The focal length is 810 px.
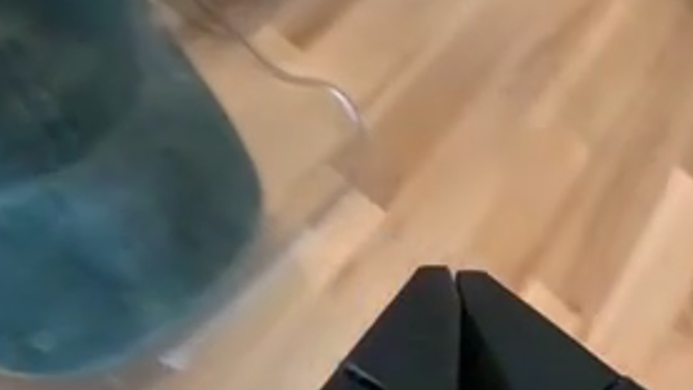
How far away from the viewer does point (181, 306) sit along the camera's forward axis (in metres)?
0.322

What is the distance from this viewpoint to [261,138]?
0.432m

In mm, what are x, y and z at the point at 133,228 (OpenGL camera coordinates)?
(-80, -13, -312)

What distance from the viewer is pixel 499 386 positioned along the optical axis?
79mm

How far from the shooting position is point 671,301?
483 millimetres

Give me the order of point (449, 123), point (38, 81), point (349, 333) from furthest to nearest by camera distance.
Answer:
point (449, 123)
point (349, 333)
point (38, 81)

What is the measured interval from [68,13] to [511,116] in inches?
11.39

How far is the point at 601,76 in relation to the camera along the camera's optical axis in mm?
540

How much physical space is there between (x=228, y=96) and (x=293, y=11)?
7.3 centimetres

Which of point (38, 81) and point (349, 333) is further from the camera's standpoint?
point (349, 333)

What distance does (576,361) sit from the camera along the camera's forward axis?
0.078 meters

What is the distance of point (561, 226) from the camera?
477 mm

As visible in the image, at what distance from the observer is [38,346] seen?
0.316 meters

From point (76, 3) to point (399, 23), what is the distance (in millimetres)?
244

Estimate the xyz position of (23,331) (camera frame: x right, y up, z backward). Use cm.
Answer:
(-12.2, -5.2, -31.5)

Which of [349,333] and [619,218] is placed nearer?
[349,333]

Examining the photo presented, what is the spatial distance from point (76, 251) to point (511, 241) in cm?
24.7

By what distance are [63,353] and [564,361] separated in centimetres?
27.5

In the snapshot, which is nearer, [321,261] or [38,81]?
[38,81]

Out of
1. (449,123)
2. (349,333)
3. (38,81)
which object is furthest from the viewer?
(449,123)

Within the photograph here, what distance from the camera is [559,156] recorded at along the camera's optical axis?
0.498m

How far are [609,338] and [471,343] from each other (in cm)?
40.1

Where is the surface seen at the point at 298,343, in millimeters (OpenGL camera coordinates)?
(-22, -72, -396)
